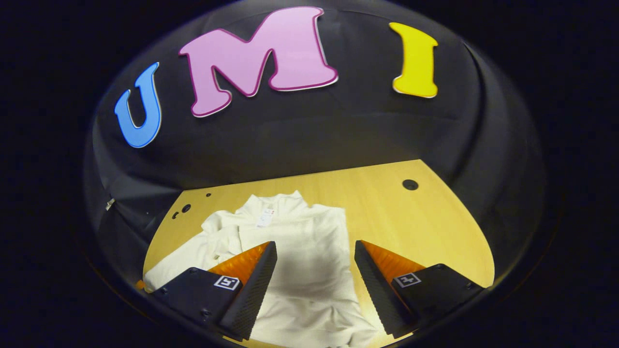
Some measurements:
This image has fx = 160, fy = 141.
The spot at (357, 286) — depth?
21.6 centimeters
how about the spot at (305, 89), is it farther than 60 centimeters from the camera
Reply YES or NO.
NO
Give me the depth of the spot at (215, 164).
46.8 centimeters
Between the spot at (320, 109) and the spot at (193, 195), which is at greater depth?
The spot at (193, 195)
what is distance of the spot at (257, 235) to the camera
34.4 centimeters
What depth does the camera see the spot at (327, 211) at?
36.6 centimeters
